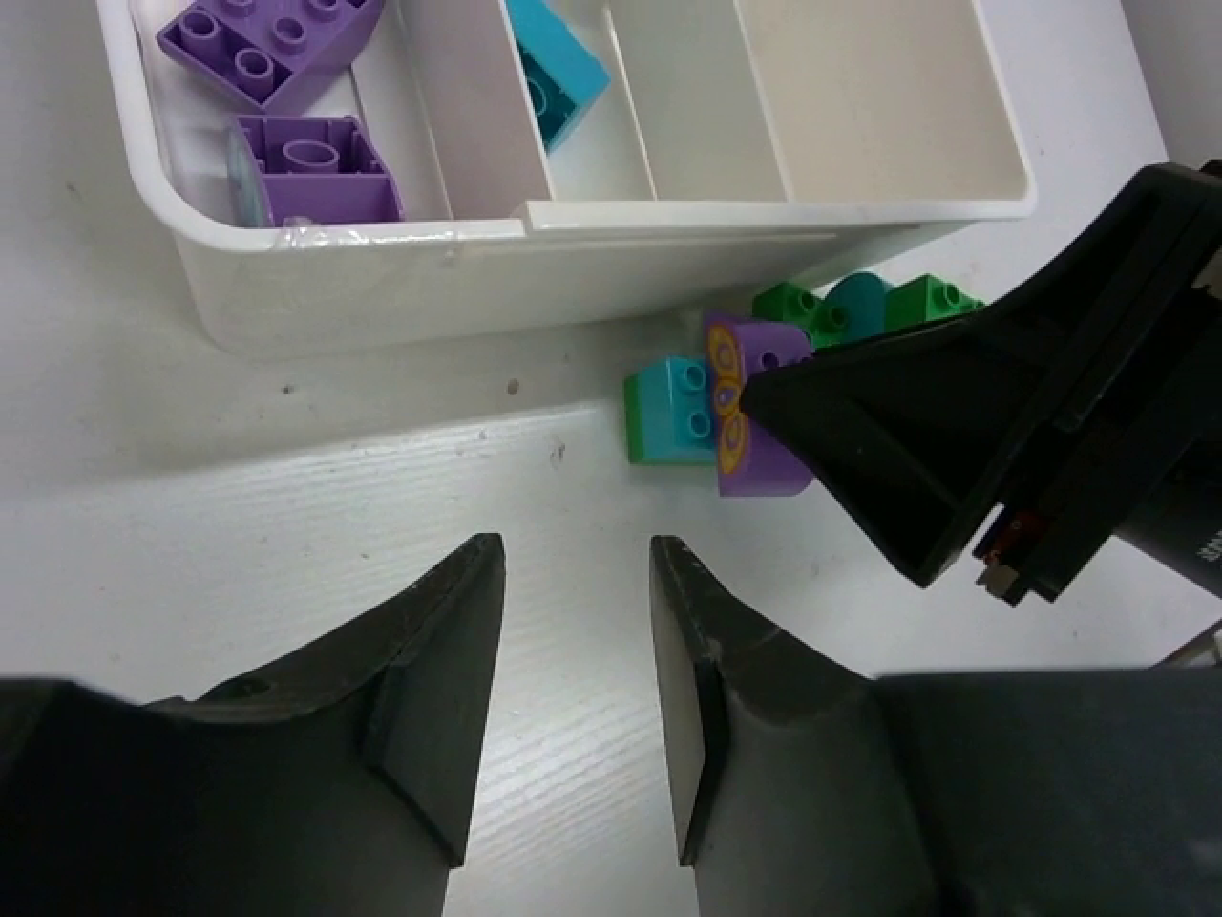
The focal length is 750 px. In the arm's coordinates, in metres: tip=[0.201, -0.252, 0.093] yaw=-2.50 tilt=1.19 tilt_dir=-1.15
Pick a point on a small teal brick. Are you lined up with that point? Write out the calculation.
Small teal brick: pixel (669, 396)
Spot straight below the gripper: (449, 588)
Offset right in the image: about 0.062 m
Offset up in the image: about 0.063 m
Image right, in the arm's axes = (cos(yaw), sin(yaw)) = (cos(-2.50), sin(-2.50)) = (-0.801, -0.598)
Image up, in the arm's axes = (-sin(yaw), cos(yaw)) = (0.598, -0.801)
Move = offset right * image right + offset up * image up = 0.062 * (-0.801, -0.598) + 0.063 * (0.598, -0.801) = (-0.012, -0.088) m
Target = tip + move = (0.201, -0.252) + (-0.012, -0.088) = (0.189, -0.340) m
Distance to move = sqrt((-0.012)^2 + (-0.088)^2) = 0.089 m
Lined up (within 0.02 m)? 0.089 >= 0.02, so no
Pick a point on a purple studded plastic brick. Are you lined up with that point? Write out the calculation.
Purple studded plastic brick: pixel (273, 56)
Spot straight below the gripper: (449, 588)
Offset right in the image: about -0.067 m
Offset up in the image: about 0.140 m
Image right, in the arm's axes = (cos(yaw), sin(yaw)) = (cos(-2.50), sin(-2.50)) = (-0.801, -0.598)
Image up, in the arm's axes = (-sin(yaw), cos(yaw)) = (0.598, -0.801)
Move = offset right * image right + offset up * image up = -0.067 * (-0.801, -0.598) + 0.140 * (0.598, -0.801) = (0.137, -0.072) m
Target = tip + move = (0.201, -0.252) + (0.137, -0.072) = (0.338, -0.324) m
Distance to move = sqrt(0.137^2 + (-0.072)^2) = 0.155 m
Lined up (within 0.02 m)? 0.155 >= 0.02, so no
